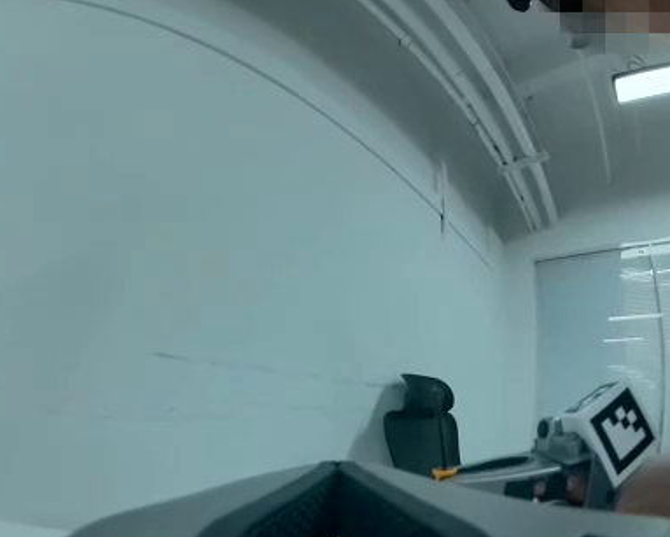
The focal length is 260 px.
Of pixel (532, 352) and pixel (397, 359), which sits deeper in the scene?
Pixel (532, 352).
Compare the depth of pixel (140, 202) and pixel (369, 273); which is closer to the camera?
Pixel (140, 202).
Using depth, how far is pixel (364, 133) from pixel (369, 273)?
74.8 centimeters.
